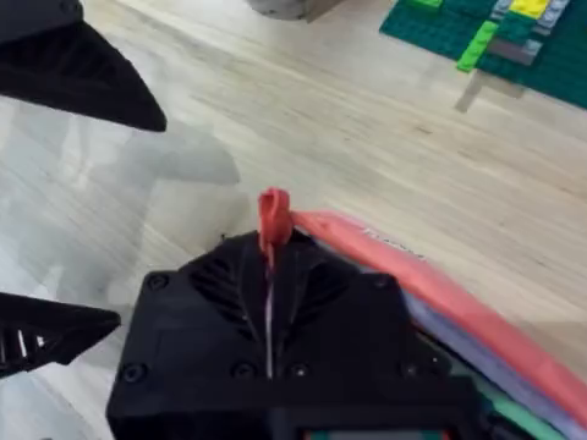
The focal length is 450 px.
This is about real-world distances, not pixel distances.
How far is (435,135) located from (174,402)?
25.3cm

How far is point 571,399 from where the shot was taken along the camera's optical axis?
22.3 cm

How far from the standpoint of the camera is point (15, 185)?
0.358 metres

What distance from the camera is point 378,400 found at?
98 millimetres

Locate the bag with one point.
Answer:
(422,281)

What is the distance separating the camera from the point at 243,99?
13.22 inches

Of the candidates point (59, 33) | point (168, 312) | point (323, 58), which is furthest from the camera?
point (323, 58)

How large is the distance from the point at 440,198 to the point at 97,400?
0.261 meters

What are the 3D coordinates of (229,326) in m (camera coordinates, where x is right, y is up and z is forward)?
(-0.018, -0.030, 0.125)

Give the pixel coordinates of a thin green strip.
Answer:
(513, 410)

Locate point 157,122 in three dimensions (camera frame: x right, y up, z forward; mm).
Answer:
(-68, 49, 220)

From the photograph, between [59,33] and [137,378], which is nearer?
[137,378]

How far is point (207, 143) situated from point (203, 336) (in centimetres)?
23.2

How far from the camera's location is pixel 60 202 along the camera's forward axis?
0.344m

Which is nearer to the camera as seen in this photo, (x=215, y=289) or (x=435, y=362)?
(x=435, y=362)

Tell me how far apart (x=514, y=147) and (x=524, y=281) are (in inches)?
3.30

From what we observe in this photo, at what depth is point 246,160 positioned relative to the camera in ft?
1.053

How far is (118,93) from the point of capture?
20.9cm

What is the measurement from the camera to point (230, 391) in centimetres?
9.9
